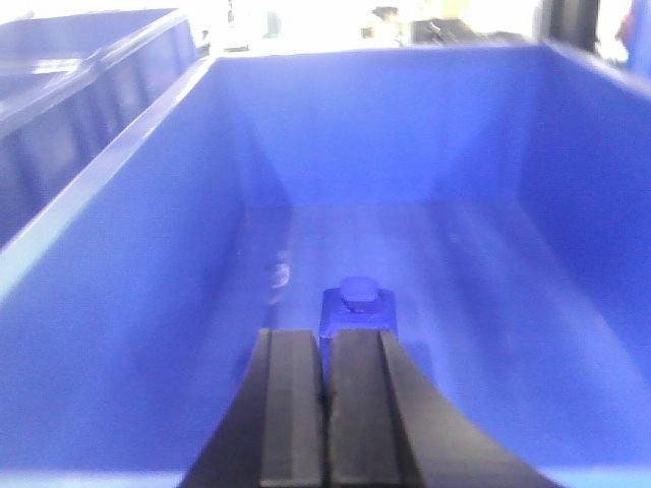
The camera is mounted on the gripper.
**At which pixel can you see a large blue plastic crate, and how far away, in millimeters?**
(122, 295), 265 millimeters

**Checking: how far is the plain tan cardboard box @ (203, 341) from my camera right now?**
not in frame

